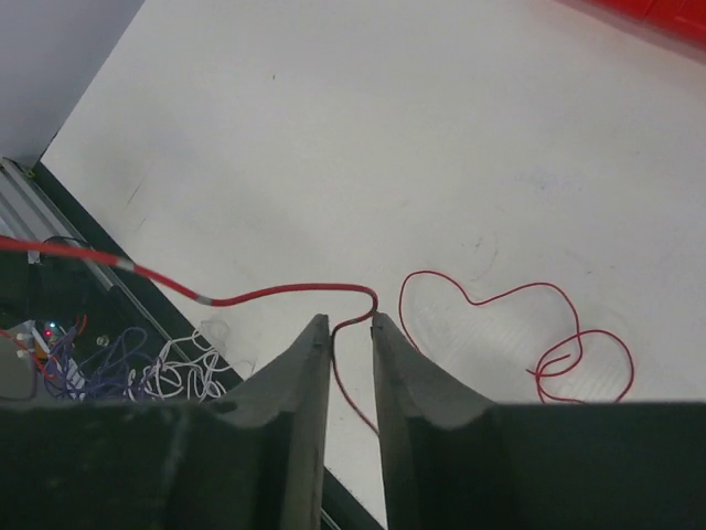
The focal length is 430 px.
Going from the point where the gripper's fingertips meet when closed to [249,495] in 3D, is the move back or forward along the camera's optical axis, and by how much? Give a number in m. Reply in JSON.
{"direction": "back", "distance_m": 0.105}

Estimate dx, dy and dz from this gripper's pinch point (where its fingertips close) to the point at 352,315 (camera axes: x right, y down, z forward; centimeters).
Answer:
(0.0, 2.3, 24.3)

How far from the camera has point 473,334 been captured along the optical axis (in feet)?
1.15

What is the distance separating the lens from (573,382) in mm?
316

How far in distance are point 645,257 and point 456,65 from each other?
236mm

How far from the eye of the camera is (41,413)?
34mm

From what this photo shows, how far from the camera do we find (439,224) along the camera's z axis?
379 mm

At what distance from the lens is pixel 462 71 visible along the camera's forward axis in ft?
1.31

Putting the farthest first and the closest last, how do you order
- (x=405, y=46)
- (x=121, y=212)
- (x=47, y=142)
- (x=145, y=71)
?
1. (x=47, y=142)
2. (x=145, y=71)
3. (x=121, y=212)
4. (x=405, y=46)

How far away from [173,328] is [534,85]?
0.43 metres

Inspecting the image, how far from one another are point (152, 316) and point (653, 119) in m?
0.51

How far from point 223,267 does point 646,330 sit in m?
0.38

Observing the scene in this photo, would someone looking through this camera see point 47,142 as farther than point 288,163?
Yes

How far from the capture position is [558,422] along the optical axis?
0.03 meters

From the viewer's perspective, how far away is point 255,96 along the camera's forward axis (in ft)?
1.61

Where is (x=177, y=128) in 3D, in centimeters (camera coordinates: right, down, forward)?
(-21.9, -17.6, 52.9)

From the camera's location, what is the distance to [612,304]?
1.039 ft

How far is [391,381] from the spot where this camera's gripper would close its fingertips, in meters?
0.06

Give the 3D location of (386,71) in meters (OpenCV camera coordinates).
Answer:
(0.033, -0.201, 0.431)

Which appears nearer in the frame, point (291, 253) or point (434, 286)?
point (434, 286)

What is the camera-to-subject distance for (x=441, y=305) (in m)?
0.36

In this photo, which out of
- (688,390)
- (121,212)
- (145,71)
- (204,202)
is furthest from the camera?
(145,71)

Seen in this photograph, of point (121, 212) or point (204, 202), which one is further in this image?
point (121, 212)

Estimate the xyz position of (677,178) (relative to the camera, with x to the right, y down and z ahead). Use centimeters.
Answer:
(24.1, -6.9, 31.7)

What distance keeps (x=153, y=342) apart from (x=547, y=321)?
39.8 centimetres

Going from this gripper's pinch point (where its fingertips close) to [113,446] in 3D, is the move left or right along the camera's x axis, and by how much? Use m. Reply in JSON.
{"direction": "left", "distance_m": 0.017}

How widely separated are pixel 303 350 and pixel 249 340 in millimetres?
338
